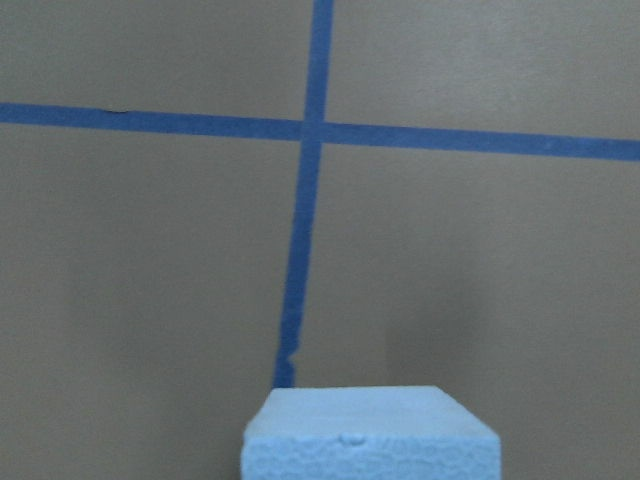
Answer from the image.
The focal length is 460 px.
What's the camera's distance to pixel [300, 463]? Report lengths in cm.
Depth: 10.3 centimetres.
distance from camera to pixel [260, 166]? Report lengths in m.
Looks like 0.235 metres.
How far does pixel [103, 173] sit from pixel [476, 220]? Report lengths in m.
I get 0.190 metres.
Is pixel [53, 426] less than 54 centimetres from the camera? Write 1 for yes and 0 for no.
1
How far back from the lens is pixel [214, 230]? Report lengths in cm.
23.3 centimetres.
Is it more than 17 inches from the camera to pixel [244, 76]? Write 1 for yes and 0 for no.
0
